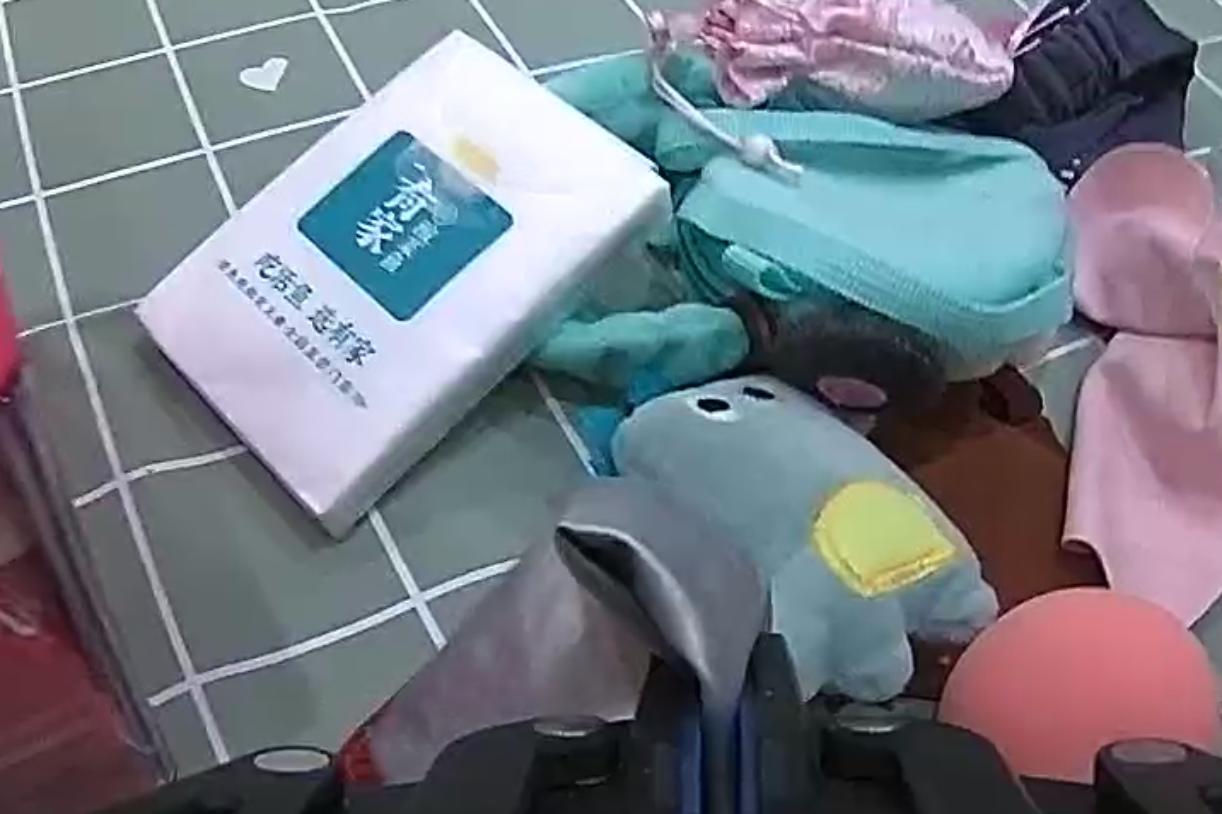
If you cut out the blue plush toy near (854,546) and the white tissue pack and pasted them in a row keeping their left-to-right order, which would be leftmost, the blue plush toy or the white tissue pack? the white tissue pack
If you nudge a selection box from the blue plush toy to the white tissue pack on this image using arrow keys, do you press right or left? left
